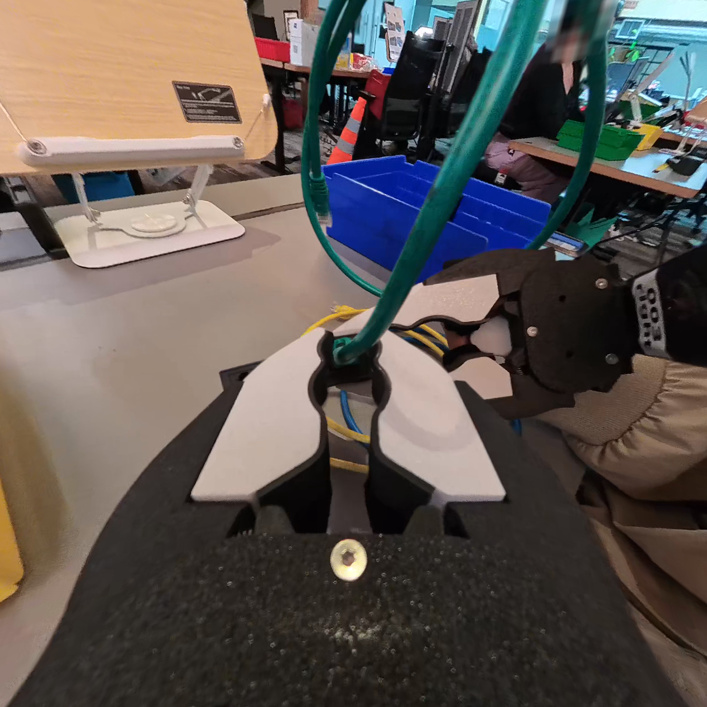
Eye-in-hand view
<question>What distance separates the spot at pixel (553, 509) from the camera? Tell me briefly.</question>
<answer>About 0.060 m.</answer>
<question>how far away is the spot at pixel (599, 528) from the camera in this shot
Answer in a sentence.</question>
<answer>It's about 0.232 m away.</answer>
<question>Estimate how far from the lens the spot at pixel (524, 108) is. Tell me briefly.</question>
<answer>Around 1.583 m.</answer>
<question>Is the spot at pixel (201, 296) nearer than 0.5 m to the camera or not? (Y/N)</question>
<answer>Y</answer>
